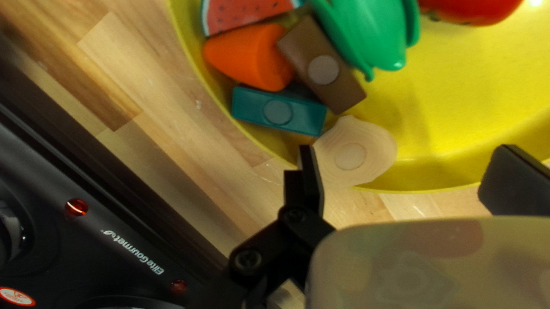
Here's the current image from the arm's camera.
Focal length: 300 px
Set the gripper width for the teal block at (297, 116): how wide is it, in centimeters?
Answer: 2.1
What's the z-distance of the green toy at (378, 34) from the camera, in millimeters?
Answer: 137
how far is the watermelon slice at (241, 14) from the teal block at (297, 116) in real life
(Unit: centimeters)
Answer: 5.8
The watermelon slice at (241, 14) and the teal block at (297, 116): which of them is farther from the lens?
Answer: teal block
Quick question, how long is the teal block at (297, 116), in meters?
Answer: 0.051
